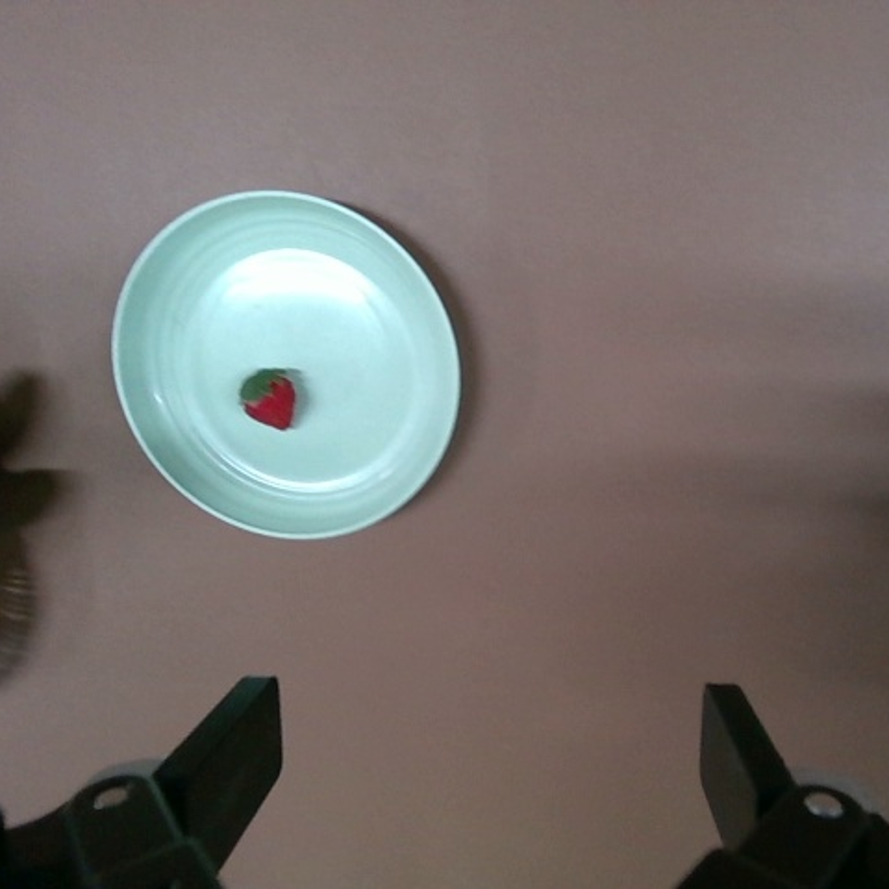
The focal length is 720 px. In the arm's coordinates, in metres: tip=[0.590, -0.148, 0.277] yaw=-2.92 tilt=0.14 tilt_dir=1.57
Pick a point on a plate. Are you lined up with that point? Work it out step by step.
Plate: pixel (169, 465)
Where the gripper would land: (534, 451)
Offset right in the picture: about -0.216 m
Offset up in the picture: about -0.003 m
Picture right, in the arm's axes = (cos(yaw), sin(yaw)) = (cos(-2.92), sin(-2.92)) = (-0.976, -0.220)
Picture up, in the arm's axes = (-sin(yaw), cos(yaw)) = (0.220, -0.976)
Move = offset right * picture right + offset up * picture up = -0.216 * (-0.976, -0.220) + (-0.003) * (0.220, -0.976) = (0.210, 0.050) m
Goal = tip + move = (0.590, -0.148) + (0.210, 0.050) = (0.800, -0.098) m
Length of the move = sqrt(0.210^2 + 0.050^2) = 0.216 m
Lined up (within 0.02 m)? 0.216 >= 0.02, so no
